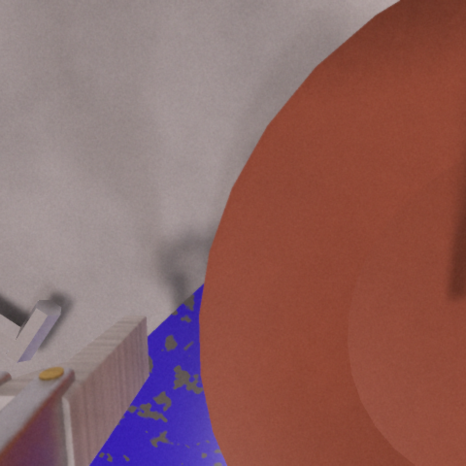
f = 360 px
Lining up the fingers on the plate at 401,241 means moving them 1.4 in to the right and 1.2 in up.
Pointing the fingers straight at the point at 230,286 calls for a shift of 1.0 in to the left and 0.7 in up.
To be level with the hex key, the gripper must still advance 0.8 in.
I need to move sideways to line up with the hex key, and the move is 4.4 in to the left.
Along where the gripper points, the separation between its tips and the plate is 0.8 in.
